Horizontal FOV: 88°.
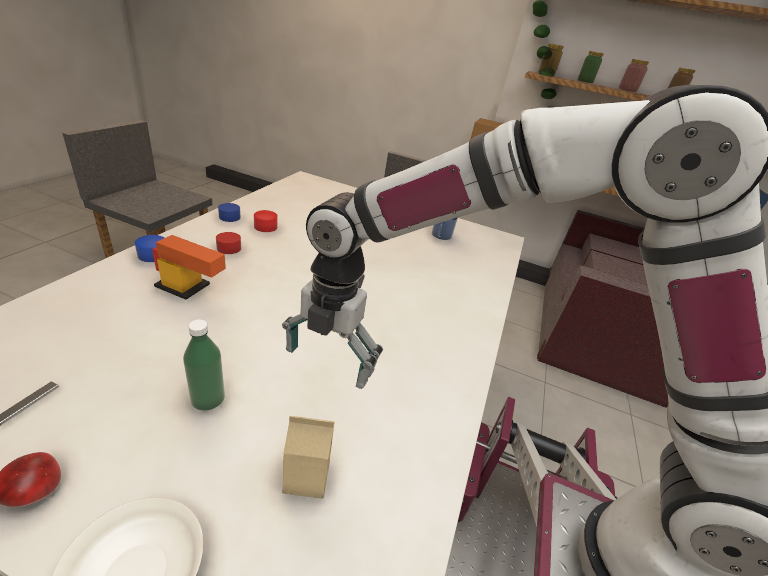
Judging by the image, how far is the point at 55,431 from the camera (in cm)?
79.6

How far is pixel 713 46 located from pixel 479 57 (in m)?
1.24

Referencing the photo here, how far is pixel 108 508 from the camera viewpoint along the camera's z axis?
0.70 meters

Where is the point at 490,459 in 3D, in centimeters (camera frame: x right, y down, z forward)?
(32.6, 52.6, 122.8)

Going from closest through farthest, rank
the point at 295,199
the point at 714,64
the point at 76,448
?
the point at 76,448, the point at 295,199, the point at 714,64

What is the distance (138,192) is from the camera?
2.35 meters

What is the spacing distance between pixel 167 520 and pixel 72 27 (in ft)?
13.04

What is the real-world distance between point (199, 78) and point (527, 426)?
3707 millimetres

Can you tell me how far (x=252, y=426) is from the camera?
0.87 meters

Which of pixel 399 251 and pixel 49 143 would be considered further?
pixel 49 143

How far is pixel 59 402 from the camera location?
2.787 feet

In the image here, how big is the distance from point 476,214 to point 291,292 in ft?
7.17

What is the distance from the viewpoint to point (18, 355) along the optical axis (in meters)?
0.93

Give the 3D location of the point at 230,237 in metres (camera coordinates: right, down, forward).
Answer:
(-0.548, -0.180, 1.430)

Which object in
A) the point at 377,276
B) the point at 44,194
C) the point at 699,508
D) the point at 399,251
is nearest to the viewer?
the point at 699,508

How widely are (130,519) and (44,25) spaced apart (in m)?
3.83

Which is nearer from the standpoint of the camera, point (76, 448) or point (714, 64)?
point (76, 448)

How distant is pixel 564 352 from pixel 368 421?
5.546 feet

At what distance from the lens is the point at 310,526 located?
0.72m

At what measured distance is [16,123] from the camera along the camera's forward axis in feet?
9.74

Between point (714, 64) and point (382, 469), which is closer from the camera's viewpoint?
point (382, 469)

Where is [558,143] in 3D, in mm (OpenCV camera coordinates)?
(148, -123, 340)

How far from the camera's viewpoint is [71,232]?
2.70 meters
